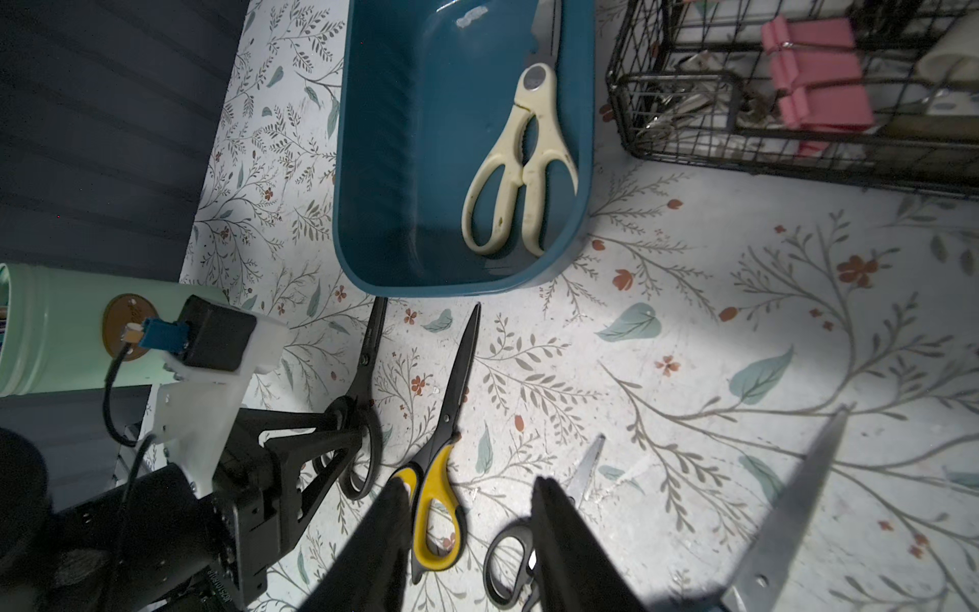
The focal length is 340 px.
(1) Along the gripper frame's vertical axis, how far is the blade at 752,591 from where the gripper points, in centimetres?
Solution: down by 9.2 centimetres
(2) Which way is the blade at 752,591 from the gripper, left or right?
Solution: right
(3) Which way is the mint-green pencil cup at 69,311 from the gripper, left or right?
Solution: left
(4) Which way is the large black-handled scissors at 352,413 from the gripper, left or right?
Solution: left
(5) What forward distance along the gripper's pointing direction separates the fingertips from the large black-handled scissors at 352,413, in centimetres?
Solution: about 14.8 centimetres
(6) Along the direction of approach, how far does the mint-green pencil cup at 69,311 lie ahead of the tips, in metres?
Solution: about 0.184 metres
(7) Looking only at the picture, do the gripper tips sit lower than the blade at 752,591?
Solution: no
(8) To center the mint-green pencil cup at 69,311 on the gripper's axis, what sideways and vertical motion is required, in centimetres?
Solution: left by 33.7 centimetres; down by 4.7 centimetres
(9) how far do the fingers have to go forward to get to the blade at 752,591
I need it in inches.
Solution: about 0.9 inches
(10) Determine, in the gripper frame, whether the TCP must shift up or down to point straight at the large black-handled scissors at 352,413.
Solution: down
